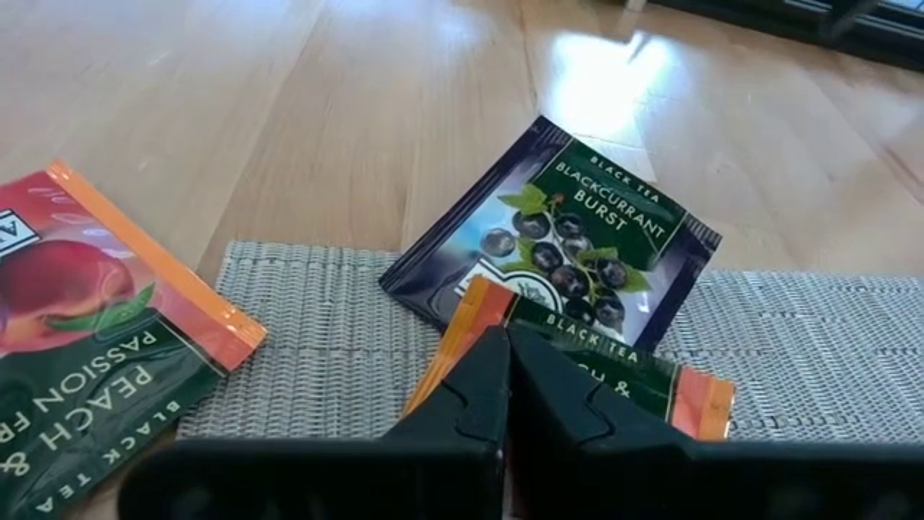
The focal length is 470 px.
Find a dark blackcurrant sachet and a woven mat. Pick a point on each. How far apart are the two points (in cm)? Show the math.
Dark blackcurrant sachet: pixel (556, 239), depth: about 12.8 cm
Woven mat: pixel (839, 345), depth: about 13.6 cm
Offset across the image: about 9.0 cm
Depth offset = 13.6 - 12.8 = 0.8 cm
Distance = sqrt(offset across the image^2 + depth offset^2) = sqrt(9.0^2 + 0.8^2) = 9.0 cm
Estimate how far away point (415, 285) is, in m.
0.117
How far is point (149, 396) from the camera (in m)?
0.087
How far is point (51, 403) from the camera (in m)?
0.082
